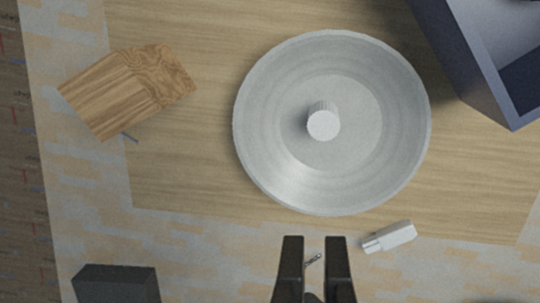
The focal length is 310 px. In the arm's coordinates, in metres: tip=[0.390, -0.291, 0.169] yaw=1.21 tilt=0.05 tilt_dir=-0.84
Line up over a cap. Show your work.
Cap: pixel (323, 121)
Where the gripper would land: (319, 129)
Error right in the image ~ 0.003 m
Error up in the image ~ 0.016 m
Image right, in the arm's axes = (cos(yaw), sin(yaw)) = (cos(1.21), sin(1.21)) = (0.353, 0.936)
Image up, in the arm's axes = (-sin(yaw), cos(yaw)) = (-0.936, 0.353)
Move = error right * image right + error up * image up = 0.003 * (0.353, 0.936) + 0.016 * (-0.936, 0.353) = (-0.014, 0.008) m
New position = tip + move = (0.390, -0.291) + (-0.014, 0.008) = (0.376, -0.283) m
Distance to move = sqrt((-0.014)**2 + 0.008**2) = 0.016 m
Lined up before moving (within 0.02 m)? 0.016 < 0.02, so yes
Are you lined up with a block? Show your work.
Block: pixel (127, 88)
Where the gripper would land: (319, 129)
Error right in the image ~ -0.108 m
Error up in the image ~ 0.043 m
Image right, in the arm's axes = (cos(yaw), sin(yaw)) = (cos(1.21), sin(1.21)) = (0.353, 0.936)
Image up, in the arm's axes = (-sin(yaw), cos(yaw)) = (-0.936, 0.353)
Move = error right * image right + error up * image up = -0.108 * (0.353, 0.936) + 0.043 * (-0.936, 0.353) = (-0.078, -0.086) m
New position = tip + move = (0.390, -0.291) + (-0.078, -0.086) = (0.312, -0.377) m
Distance to move = sqrt((-0.078)**2 + (-0.086)**2) = 0.116 m
Lined up (within 0.02 m)? 0.116 >= 0.02, so no
